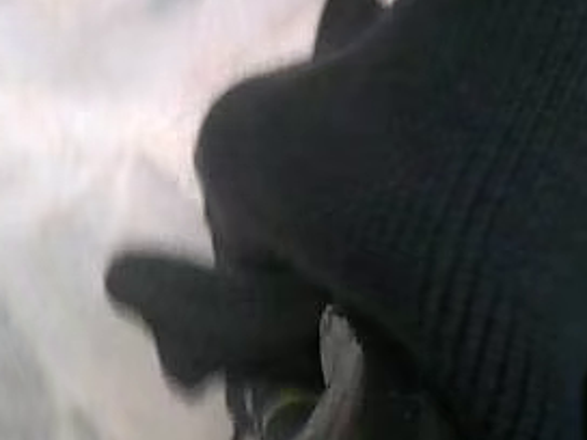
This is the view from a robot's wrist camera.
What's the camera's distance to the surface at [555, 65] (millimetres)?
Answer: Approx. 68 millimetres
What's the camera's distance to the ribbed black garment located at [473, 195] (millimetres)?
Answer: Approx. 65 millimetres
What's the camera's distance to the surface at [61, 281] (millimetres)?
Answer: Approx. 824 millimetres
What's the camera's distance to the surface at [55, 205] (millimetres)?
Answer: Approx. 836 millimetres
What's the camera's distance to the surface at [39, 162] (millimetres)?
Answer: Approx. 842 millimetres
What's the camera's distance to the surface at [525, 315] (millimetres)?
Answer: Approx. 61 millimetres
